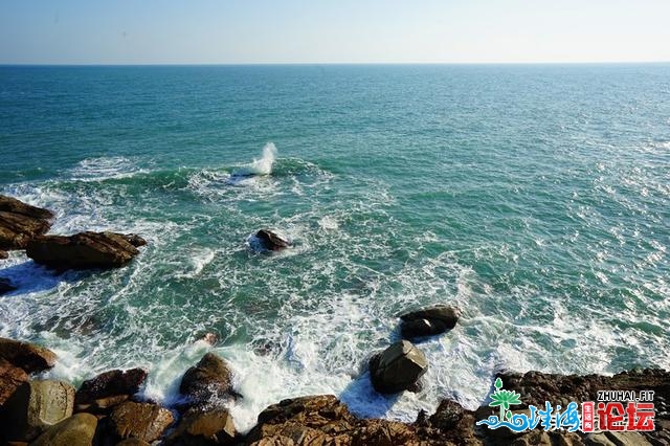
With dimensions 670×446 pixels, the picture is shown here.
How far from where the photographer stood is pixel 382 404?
18.7 m

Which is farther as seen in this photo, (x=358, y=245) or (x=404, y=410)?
(x=358, y=245)

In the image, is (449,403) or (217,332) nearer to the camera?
(449,403)

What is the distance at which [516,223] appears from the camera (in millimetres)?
36031

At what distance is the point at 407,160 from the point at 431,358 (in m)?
35.3

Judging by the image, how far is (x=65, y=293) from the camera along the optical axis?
86.7 feet

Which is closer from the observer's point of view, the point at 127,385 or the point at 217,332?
the point at 127,385

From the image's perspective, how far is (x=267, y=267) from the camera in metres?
29.8

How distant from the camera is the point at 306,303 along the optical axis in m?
26.2

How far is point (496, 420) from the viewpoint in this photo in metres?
15.2

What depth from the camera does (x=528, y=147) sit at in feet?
192

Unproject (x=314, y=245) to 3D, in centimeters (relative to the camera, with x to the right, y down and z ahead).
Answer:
(-167, 185, 3266)

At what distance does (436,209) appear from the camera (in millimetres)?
38906

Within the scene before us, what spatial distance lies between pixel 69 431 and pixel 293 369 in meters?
9.84

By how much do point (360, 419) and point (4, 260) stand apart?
94.7 ft

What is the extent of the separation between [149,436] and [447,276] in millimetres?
20428

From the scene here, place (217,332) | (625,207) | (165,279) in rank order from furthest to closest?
(625,207)
(165,279)
(217,332)

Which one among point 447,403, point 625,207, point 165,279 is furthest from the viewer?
point 625,207

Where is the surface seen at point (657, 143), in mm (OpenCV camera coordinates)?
(48961, -11982, 60344)

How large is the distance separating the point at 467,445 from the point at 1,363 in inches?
857

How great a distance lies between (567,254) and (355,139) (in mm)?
38227

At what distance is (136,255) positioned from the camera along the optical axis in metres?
30.7

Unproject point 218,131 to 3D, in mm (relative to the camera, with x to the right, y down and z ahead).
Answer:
(-19904, -15620, 67875)
